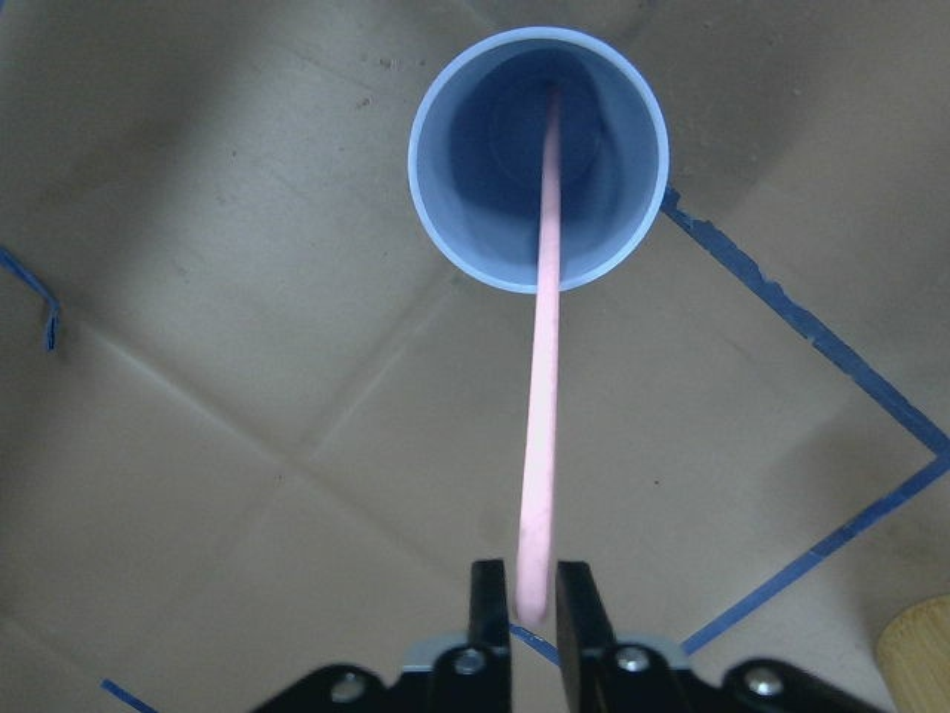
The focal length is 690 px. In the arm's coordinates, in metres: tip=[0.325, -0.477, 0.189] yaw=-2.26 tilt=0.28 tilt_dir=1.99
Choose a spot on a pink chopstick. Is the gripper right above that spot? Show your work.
Pink chopstick: at (542, 401)
Where the gripper would land: (550, 345)
Offset right in the image ≈ 0.001 m
Offset up in the image ≈ 0.038 m (as if seen from straight overhead; perspective puts the point's pixel below the landing spot)
Image right, in the arm's axes = (cos(yaw), sin(yaw)) = (cos(-2.26), sin(-2.26)) = (-0.636, -0.772)
Image up, in the arm's axes = (-sin(yaw), cos(yaw)) = (0.772, -0.636)
Move = offset right × image right + offset up × image up = 0.001 × (-0.636, -0.772) + 0.038 × (0.772, -0.636) = (0.029, -0.025) m
New position = tip + move = (0.325, -0.477) + (0.029, -0.025) = (0.354, -0.502) m
Distance to move = √(0.029² + (-0.025)²) = 0.038 m
Lined up (within 0.02 m)? 0.038 ≥ 0.02, so no
